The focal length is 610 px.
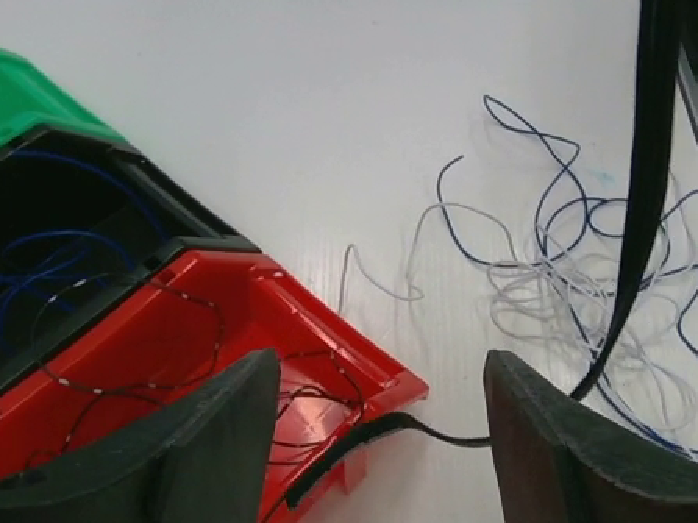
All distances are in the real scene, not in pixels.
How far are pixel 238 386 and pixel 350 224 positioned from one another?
286mm

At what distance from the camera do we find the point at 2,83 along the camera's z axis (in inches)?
16.56

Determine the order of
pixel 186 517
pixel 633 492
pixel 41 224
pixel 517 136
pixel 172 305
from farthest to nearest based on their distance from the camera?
1. pixel 517 136
2. pixel 41 224
3. pixel 172 305
4. pixel 186 517
5. pixel 633 492

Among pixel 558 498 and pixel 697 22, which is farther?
pixel 697 22

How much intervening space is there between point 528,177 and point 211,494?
14.28 inches

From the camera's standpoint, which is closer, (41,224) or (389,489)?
(389,489)

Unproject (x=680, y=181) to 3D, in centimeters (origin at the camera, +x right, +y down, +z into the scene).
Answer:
(23.3, -5.6, 41.3)

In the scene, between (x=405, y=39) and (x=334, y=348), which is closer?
(x=334, y=348)

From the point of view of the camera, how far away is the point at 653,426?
31.8 centimetres

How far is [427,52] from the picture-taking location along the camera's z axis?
1.602 feet

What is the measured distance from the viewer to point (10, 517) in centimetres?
5.1

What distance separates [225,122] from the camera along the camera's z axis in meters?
0.450

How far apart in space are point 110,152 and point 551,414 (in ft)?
1.107

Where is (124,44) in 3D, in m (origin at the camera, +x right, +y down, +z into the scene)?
(-0.173, -0.168, 0.498)

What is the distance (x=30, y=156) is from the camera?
1.118 feet

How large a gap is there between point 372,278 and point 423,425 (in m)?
0.097

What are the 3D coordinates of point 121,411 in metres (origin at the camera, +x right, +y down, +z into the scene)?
(-0.114, 0.076, 0.314)

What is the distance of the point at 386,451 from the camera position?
12.52 inches

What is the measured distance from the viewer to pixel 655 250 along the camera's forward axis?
1.248 ft

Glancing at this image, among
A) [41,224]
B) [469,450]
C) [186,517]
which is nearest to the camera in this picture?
[186,517]

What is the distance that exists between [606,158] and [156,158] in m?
0.314

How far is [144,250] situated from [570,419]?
339 millimetres

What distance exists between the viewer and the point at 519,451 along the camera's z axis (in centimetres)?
10.3
